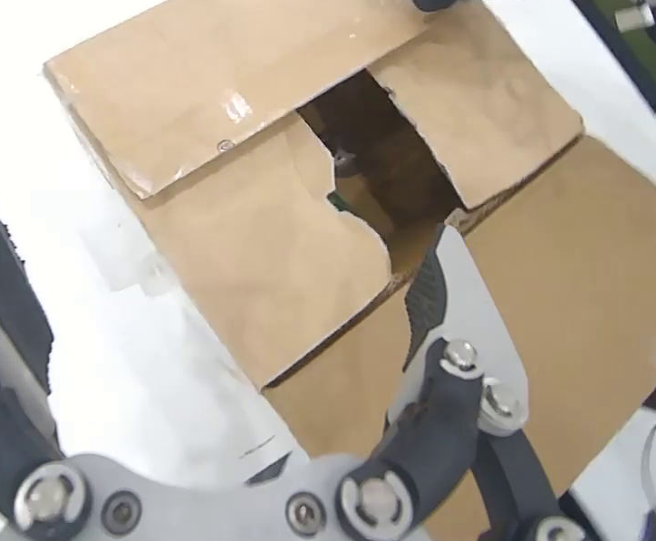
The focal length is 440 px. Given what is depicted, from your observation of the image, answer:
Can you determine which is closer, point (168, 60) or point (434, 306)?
point (434, 306)

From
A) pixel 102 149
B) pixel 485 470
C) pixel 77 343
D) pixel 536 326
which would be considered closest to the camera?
pixel 485 470

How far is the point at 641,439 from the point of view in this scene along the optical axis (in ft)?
3.739

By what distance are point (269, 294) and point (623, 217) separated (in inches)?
9.23

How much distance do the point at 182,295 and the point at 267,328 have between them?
16.4 cm

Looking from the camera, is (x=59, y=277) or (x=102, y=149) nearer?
(x=102, y=149)

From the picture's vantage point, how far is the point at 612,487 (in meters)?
1.059

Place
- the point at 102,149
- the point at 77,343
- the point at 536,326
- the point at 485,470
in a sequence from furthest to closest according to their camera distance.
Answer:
the point at 77,343 → the point at 536,326 → the point at 102,149 → the point at 485,470

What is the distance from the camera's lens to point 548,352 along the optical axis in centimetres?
27.1

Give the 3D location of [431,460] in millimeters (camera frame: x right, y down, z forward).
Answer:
(15, 28, 74)

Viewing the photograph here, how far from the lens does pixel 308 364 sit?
257 mm

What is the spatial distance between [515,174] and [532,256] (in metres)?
0.059

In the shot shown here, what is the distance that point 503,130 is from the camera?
1.039 ft

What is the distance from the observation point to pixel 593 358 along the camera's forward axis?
27.2cm

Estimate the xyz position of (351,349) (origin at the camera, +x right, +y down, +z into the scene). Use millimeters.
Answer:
(12, 44, 262)

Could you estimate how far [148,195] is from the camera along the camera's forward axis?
222mm

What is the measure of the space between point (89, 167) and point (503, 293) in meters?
0.349

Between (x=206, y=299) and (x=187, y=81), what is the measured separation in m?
0.132

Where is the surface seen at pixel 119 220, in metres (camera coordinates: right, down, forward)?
(-0.190, -0.043, 0.367)

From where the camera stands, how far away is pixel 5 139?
0.338 meters

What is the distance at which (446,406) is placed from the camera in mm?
89

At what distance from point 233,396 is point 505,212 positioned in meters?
0.256

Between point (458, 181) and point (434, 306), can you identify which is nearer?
point (434, 306)
